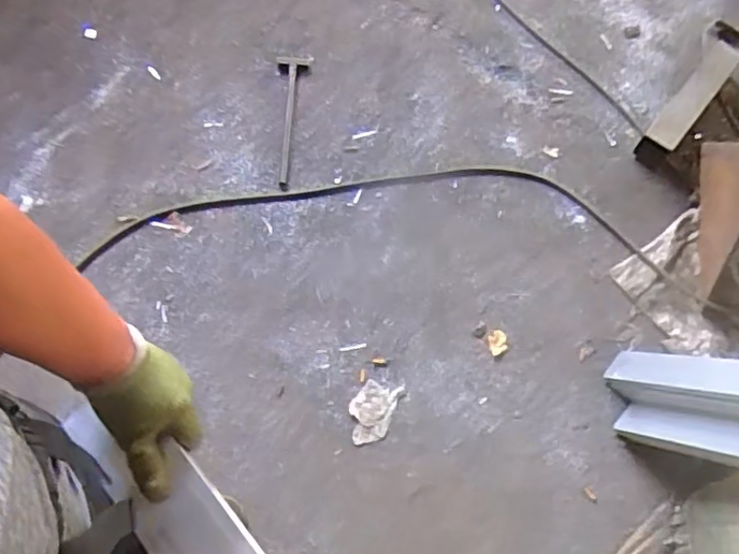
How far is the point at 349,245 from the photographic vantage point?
1.498 meters

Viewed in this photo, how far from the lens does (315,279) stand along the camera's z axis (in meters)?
1.462

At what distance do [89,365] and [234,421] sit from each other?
815mm

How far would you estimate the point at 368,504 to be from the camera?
1.299m

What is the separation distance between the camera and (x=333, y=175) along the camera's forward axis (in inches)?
60.40

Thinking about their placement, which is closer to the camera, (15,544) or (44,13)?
(15,544)

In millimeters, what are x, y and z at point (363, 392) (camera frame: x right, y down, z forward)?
(-12, 240, 1374)

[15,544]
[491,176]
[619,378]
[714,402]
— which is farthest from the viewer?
[491,176]

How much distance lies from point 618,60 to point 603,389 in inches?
31.40

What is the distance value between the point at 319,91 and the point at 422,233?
1.451 ft

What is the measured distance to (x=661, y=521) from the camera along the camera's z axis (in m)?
1.263

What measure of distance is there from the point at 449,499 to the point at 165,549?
0.777 m

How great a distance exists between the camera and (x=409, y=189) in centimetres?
153.9

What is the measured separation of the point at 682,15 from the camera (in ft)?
5.155

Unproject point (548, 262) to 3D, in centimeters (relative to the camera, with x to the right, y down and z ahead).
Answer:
(39.3, -3.2, 144.9)

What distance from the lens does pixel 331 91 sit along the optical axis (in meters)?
1.596

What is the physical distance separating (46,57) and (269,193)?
0.682 metres

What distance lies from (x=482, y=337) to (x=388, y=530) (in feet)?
1.435

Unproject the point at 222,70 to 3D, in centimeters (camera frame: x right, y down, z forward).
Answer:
(-36.7, -51.7, 165.1)

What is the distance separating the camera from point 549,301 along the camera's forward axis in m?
1.418

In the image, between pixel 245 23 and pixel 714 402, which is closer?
pixel 714 402

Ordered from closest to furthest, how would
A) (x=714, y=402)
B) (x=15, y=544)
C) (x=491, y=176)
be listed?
(x=15, y=544) < (x=714, y=402) < (x=491, y=176)

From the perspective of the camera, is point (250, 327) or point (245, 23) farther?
point (245, 23)
